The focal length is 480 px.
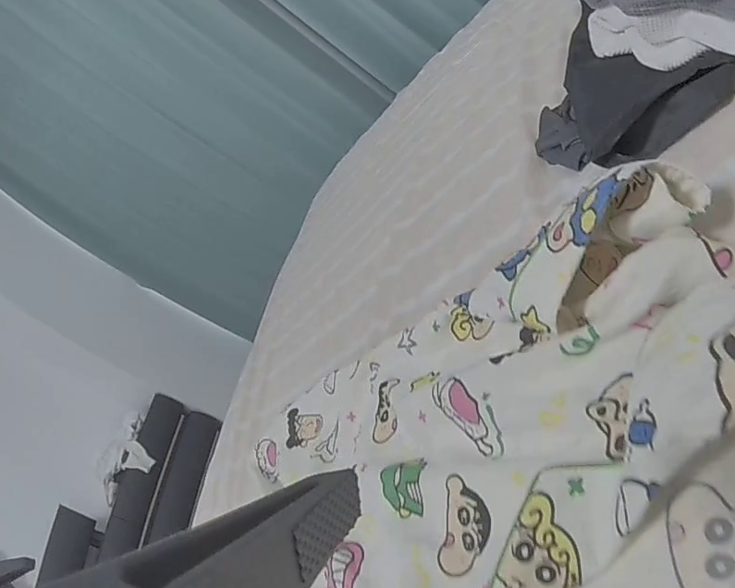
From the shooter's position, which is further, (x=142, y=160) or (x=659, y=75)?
(x=142, y=160)

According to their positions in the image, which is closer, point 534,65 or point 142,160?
point 534,65

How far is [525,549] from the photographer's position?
187mm

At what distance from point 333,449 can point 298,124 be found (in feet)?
4.812

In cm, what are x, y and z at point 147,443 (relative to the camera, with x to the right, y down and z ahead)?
(-102.2, 66.3, 222.7)

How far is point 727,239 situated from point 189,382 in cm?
255.4

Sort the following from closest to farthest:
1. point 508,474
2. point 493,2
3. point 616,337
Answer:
point 616,337 < point 508,474 < point 493,2

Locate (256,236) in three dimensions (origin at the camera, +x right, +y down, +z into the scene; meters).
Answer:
(-0.479, -0.236, 2.142)

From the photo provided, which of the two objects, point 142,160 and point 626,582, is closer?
point 626,582

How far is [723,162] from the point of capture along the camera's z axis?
18.4 centimetres

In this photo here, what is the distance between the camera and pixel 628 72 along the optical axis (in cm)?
27.8

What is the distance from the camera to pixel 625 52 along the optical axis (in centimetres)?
29.6

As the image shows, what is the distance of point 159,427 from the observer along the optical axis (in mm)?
2284

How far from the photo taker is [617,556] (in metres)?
0.148

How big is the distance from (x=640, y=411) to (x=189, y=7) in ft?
5.764

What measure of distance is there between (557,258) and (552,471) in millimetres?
99

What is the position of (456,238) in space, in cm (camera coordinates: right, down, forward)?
(7.9, -5.1, 43.7)

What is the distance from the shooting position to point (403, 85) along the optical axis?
59.07 inches

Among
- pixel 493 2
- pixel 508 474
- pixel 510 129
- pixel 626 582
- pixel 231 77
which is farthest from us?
pixel 231 77

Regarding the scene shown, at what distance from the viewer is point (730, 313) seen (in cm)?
12.4

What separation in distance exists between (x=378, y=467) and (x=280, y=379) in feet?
1.437

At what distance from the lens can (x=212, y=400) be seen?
2476 millimetres

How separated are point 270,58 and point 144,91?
1.720 ft
